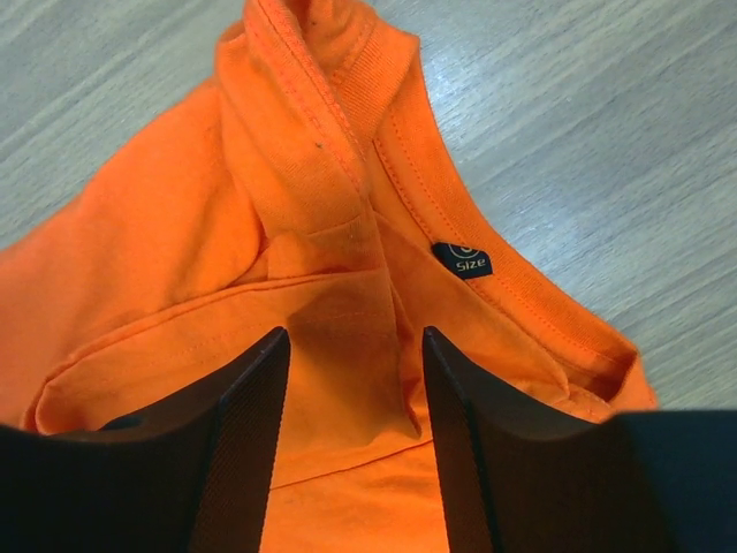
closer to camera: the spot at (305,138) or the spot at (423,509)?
the spot at (305,138)

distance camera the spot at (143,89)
161 millimeters

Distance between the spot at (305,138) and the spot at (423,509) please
158 millimeters

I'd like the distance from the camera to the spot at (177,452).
64 millimeters

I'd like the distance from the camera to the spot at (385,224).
157 millimeters

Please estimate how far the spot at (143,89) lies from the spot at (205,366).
103 millimeters

